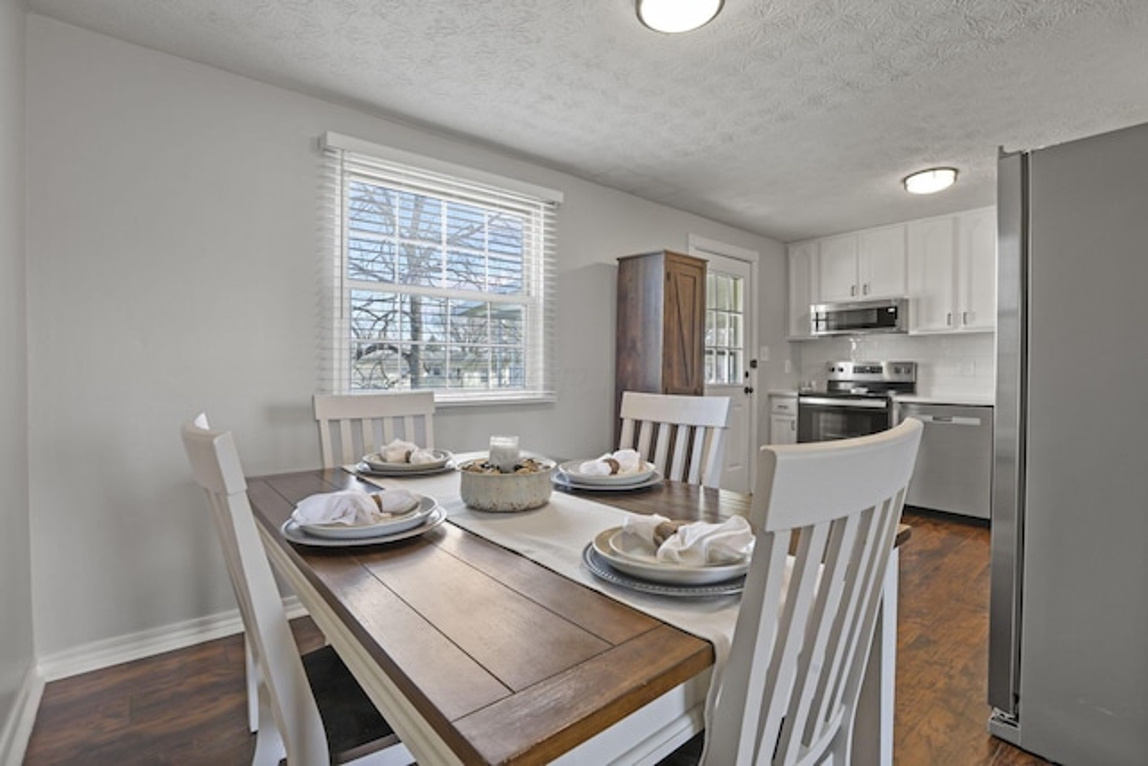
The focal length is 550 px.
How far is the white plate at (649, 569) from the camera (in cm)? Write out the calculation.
Opposite edges: (590, 541), (736, 579)
True size ≈ 23.9 cm
Apparent size = √((736 - 590)² + (579 - 541)²) = 151 px
Depth = focal length · true size / apparent size = 550 · 23.9 / 151 = 87.1 cm
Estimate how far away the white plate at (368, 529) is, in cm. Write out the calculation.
Opposite edges: (307, 534), (436, 503)
True size ≈ 26.5 cm
Apparent size = √((436 - 307)² + (534 - 503)²) = 133 px
Depth = focal length · true size / apparent size = 550 · 26.5 / 133 = 109.6 cm
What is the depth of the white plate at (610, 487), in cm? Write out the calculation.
Opposite edges: (553, 482), (660, 482)
True size ≈ 31.2 cm
Apparent size = 660 - 553 = 107 px
Depth = focal length · true size / apparent size = 550 · 31.2 / 107 = 160.4 cm
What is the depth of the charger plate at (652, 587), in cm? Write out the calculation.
Opposite edges: (582, 558), (741, 592)
True size ≈ 25.9 cm
Apparent size = √((741 - 582)² + (592 - 558)²) = 163 px
Depth = focal length · true size / apparent size = 550 · 25.9 / 163 = 87.4 cm
